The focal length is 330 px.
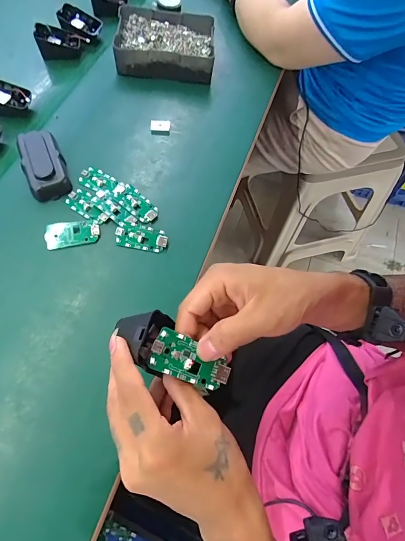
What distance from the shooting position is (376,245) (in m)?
1.291

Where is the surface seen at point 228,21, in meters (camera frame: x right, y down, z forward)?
(0.051, -0.486, 0.647)

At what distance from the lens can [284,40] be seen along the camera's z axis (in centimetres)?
55.5

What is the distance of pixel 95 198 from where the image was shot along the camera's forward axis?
0.435 metres

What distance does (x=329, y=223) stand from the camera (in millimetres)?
1288

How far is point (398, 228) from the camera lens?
52.87 inches

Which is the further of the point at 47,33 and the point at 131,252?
the point at 47,33

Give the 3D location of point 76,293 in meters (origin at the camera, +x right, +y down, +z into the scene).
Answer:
(-0.148, 0.028, 0.388)

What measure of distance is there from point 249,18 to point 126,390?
65.1 cm

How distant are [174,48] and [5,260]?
430mm

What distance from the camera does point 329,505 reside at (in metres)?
0.383

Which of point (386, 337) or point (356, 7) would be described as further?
point (356, 7)

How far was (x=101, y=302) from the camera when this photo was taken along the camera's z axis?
38.9cm

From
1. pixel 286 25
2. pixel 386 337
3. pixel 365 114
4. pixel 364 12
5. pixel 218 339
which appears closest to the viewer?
pixel 218 339

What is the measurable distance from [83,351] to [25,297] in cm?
9.4

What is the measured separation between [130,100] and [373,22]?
375 millimetres

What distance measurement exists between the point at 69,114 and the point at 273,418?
53.0 cm

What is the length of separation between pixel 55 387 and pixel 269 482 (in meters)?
0.299

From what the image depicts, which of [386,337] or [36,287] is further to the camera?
[36,287]

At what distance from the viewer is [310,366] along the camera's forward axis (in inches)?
19.07

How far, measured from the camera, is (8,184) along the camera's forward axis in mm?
433

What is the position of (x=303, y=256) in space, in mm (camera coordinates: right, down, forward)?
(344, -48, 1130)

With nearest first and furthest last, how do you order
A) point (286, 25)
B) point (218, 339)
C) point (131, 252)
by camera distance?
point (218, 339) < point (131, 252) < point (286, 25)
